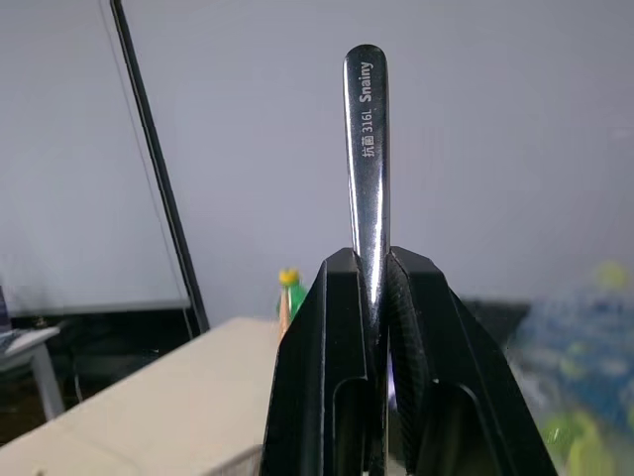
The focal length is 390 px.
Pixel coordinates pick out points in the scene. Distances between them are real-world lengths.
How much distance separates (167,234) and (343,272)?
1.126 metres

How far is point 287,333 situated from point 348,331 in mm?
12

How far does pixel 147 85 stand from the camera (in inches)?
38.86

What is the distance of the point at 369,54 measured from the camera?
0.104m

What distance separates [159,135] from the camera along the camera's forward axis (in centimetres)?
102.1

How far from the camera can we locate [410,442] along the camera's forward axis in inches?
2.58

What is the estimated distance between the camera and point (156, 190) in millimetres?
1076

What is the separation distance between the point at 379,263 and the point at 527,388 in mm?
373

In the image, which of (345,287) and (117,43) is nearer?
(345,287)

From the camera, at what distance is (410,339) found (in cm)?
6.8

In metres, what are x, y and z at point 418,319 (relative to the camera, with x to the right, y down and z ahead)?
(0.018, 0.014, 0.066)

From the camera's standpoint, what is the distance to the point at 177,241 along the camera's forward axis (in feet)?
3.651

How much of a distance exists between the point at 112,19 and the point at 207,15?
295 mm

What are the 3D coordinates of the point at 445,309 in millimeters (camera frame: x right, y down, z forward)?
(23, 13, 68)

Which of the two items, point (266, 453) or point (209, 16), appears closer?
point (266, 453)

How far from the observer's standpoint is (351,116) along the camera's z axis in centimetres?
10.4
